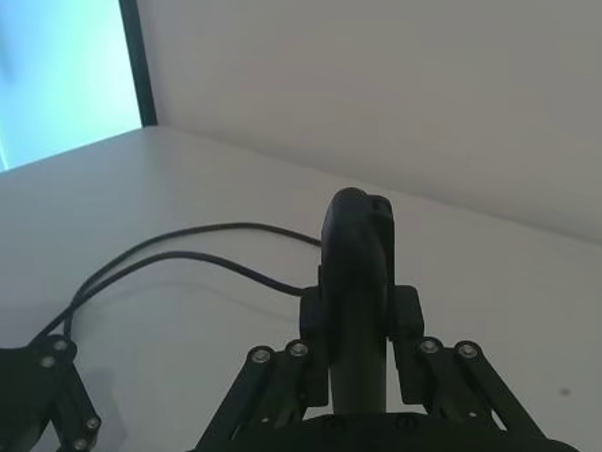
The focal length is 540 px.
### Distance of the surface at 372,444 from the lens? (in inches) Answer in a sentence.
The distance from the camera to the surface at 372,444 is 4.4 inches.

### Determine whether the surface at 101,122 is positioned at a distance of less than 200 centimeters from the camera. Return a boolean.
true

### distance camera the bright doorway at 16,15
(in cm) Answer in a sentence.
The bright doorway at 16,15 sits 107.6 centimeters from the camera.

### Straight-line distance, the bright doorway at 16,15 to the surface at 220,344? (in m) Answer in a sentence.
The distance of the bright doorway at 16,15 from the surface at 220,344 is about 0.996 meters.

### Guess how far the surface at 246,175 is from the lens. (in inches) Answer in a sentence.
The distance from the camera to the surface at 246,175 is 23.8 inches.

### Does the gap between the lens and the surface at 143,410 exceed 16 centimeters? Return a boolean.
true

